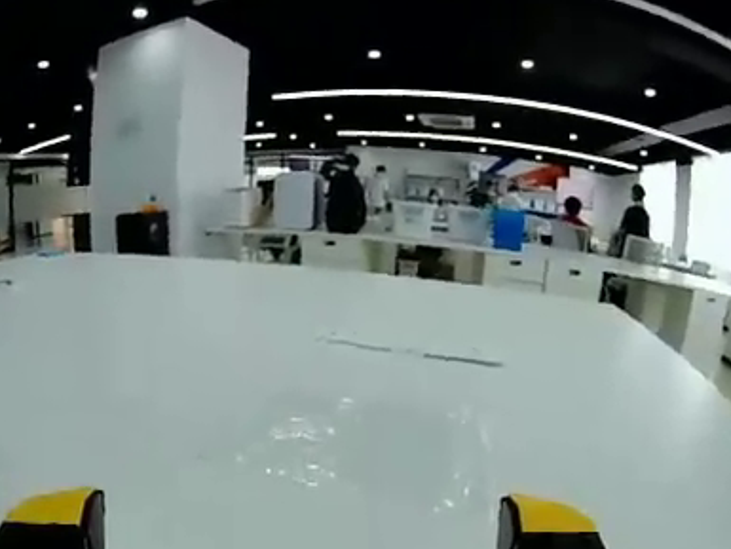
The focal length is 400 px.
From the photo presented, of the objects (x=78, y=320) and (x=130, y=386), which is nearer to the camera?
(x=130, y=386)

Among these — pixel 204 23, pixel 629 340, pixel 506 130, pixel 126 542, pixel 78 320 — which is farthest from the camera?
pixel 506 130

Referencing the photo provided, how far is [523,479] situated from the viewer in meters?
0.311

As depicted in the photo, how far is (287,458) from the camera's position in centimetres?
32.4

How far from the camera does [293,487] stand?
28.6 centimetres

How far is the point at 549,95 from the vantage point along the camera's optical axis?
16.167ft

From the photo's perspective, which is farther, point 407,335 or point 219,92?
point 219,92

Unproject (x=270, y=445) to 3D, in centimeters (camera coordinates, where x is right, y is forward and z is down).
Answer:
(-8.5, 33.9, 15.8)

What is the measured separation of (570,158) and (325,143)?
14.383 feet

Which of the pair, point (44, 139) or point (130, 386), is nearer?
point (130, 386)

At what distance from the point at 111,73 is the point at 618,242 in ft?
16.846

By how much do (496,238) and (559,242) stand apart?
5.001 ft

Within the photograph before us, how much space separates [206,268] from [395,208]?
1587 millimetres

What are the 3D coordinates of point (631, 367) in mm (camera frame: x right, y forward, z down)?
(497, 605, 154)

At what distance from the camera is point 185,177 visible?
2.616m

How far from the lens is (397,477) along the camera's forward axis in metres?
0.311

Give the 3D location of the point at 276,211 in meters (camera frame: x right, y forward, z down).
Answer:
(-0.605, 2.693, -0.437)

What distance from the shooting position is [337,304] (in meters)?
0.881

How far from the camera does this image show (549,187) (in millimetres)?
6542

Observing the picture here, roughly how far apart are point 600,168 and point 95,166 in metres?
7.610

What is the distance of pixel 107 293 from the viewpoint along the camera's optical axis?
2.758 ft

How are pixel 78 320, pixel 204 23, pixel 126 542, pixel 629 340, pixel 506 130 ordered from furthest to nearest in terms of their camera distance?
pixel 506 130 > pixel 204 23 > pixel 629 340 > pixel 78 320 > pixel 126 542

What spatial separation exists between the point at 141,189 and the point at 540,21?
12.850 ft
